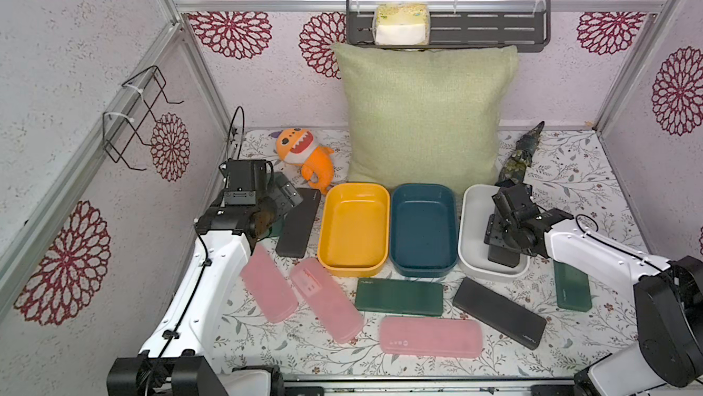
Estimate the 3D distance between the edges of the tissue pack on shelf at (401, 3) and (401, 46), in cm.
10.4
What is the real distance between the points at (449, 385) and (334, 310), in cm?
28.7
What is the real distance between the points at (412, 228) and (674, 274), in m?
0.600
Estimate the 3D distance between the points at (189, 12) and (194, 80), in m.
0.192
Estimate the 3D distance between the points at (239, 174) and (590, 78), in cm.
100.6
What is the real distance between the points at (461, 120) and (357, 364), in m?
0.571
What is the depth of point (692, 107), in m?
0.906
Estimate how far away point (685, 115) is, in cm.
92.7
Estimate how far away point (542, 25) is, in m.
0.951
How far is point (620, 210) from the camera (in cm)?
105.2
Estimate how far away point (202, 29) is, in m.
1.013
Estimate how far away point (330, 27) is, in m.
1.018
